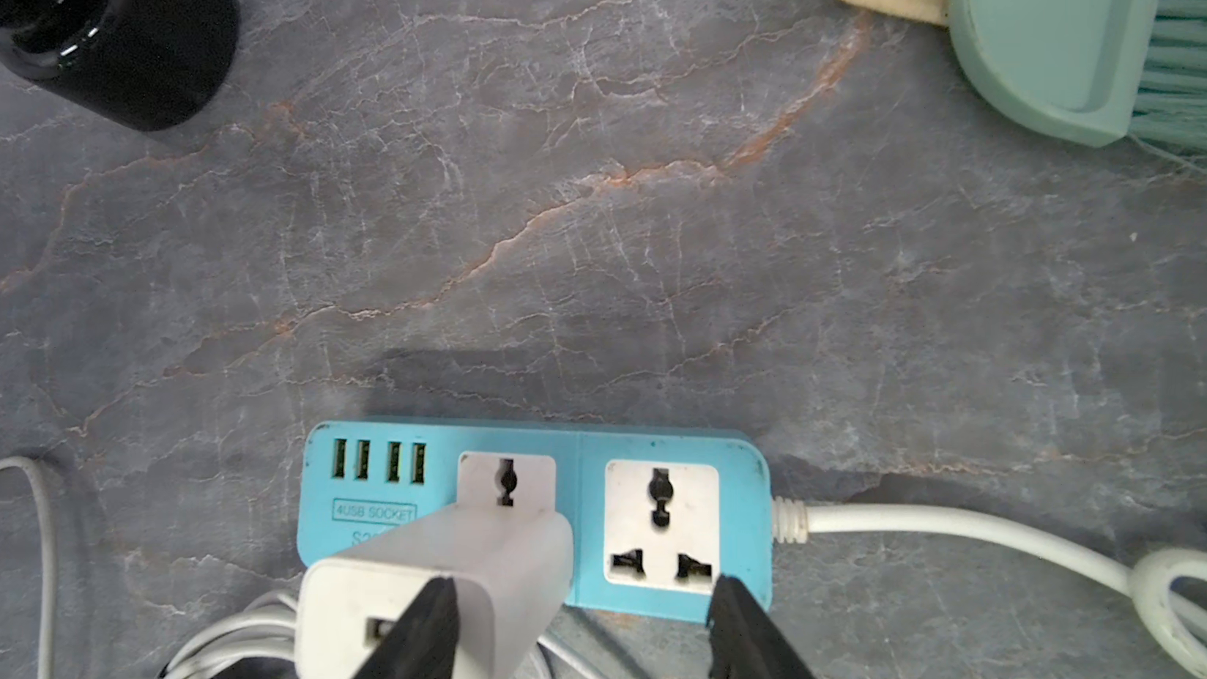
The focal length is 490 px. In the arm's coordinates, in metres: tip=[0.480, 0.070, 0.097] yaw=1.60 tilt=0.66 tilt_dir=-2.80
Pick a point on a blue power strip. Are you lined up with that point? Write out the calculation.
Blue power strip: at (392, 480)
Where the gripper would land if lowered straight down: (619, 546)
Error right in the picture ≈ -0.078 m
Error up in the picture ≈ 0.015 m
Picture right, in the arm's axes = (cos(yaw), sin(yaw)) = (cos(1.60), sin(1.60)) = (-0.029, 1.000)
Picture up, in the arm's axes = (-sin(yaw), cos(yaw)) = (-1.000, -0.029)
Move = error right × picture right + error up × picture up = -0.078 × (-0.029, 1.000) + 0.015 × (-1.000, -0.029) = (-0.013, -0.078) m
Goal = tip + move = (0.480, 0.070) + (-0.013, -0.078) = (0.467, -0.008) m
Length of the move = √((-0.013)² + (-0.078)²) = 0.079 m
Lined up (within 0.02 m)? 0.079 ≥ 0.02, so no
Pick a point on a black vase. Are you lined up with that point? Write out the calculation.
Black vase: at (104, 10)
Where the gripper would land if lowered straight down: (619, 546)
Error right in the picture ≈ -0.213 m
Error up in the picture ≈ 0.191 m
Picture right, in the arm's axes = (cos(yaw), sin(yaw)) = (cos(1.60), sin(1.60)) = (-0.029, 1.000)
Picture up, in the arm's axes = (-sin(yaw), cos(yaw)) = (-1.000, -0.029)
Move = error right × picture right + error up × picture up = -0.213 × (-0.029, 1.000) + 0.191 × (-1.000, -0.029) = (-0.185, -0.219) m
Goal = tip + move = (0.480, 0.070) + (-0.185, -0.219) = (0.295, -0.149) m
Length of the move = √((-0.185)² + (-0.219)²) = 0.287 m
Lined up (within 0.02 m)? 0.287 ≥ 0.02, so no
